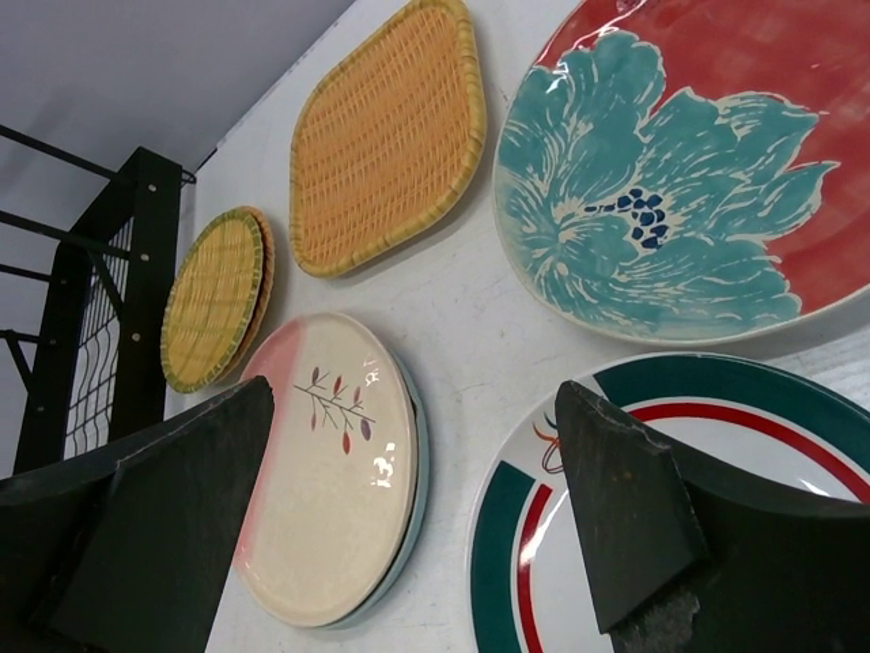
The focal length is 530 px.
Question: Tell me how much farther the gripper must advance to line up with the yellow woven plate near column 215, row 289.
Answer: 11.1 in ahead.

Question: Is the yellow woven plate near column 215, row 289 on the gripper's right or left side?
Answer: Left, as far as I can tell.

